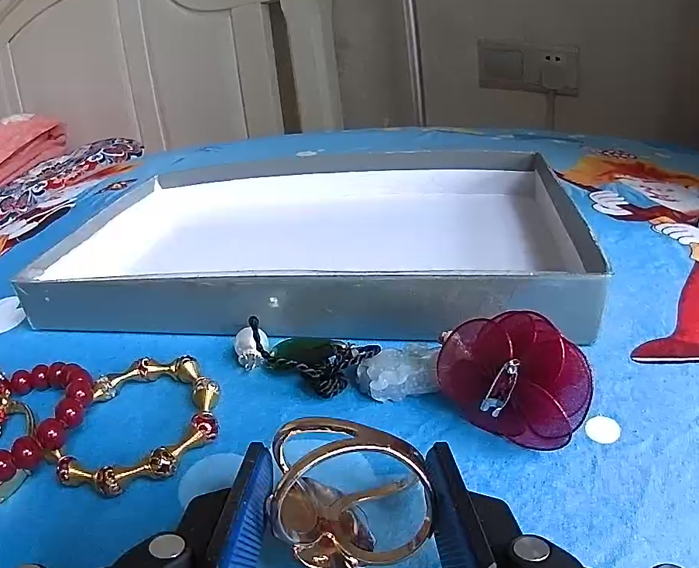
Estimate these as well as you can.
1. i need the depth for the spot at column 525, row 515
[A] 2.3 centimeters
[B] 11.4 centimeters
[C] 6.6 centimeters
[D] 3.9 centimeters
B
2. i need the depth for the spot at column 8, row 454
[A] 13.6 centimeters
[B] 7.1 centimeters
A
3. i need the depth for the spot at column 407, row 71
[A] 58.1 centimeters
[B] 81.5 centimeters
B
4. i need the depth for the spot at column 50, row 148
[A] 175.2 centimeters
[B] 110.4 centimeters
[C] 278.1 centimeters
B
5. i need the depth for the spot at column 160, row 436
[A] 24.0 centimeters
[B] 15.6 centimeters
B
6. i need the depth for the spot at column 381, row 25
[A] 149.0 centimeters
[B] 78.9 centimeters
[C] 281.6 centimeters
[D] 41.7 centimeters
B
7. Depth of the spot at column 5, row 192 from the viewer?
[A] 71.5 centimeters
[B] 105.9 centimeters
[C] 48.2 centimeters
A
